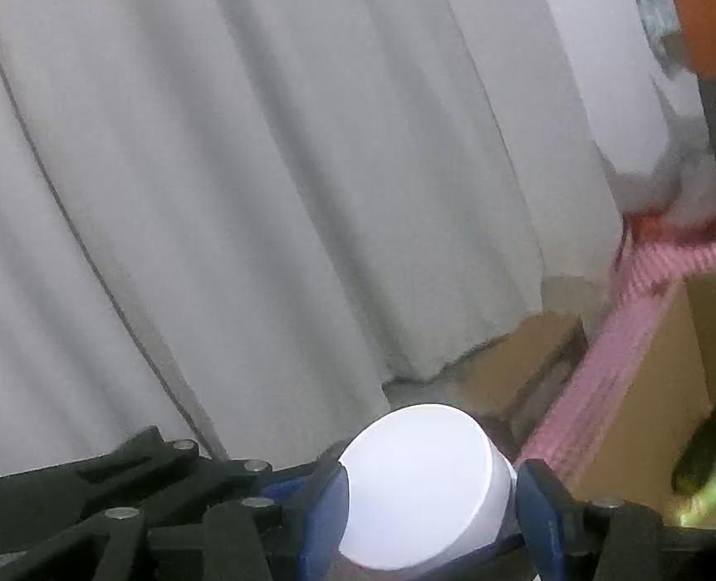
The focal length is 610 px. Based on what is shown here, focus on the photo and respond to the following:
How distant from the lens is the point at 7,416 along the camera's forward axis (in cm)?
88.7

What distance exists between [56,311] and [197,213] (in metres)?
0.310

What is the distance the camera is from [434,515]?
0.125 m

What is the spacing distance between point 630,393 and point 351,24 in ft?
3.736

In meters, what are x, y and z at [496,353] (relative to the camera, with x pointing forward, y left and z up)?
(1.110, -0.251, -0.114)

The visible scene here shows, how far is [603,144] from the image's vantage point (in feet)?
4.566

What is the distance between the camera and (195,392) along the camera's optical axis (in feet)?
3.461

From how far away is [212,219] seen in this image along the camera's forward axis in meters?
1.114

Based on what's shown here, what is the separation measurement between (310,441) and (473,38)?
1.014 metres

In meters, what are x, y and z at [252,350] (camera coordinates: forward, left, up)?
(1.161, 0.201, -0.111)

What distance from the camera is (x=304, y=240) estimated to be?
122.3cm

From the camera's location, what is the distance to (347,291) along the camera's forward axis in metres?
1.338

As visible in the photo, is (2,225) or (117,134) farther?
(117,134)

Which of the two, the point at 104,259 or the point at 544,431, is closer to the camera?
the point at 544,431

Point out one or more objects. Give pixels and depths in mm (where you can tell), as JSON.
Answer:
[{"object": "pink checked cloth", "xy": [628, 334]}, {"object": "green tube", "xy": [711, 492], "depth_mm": 306}]

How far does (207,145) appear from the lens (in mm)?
1101

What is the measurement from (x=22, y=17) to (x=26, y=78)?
0.113m

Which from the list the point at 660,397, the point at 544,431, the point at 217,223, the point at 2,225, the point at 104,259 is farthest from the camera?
the point at 217,223
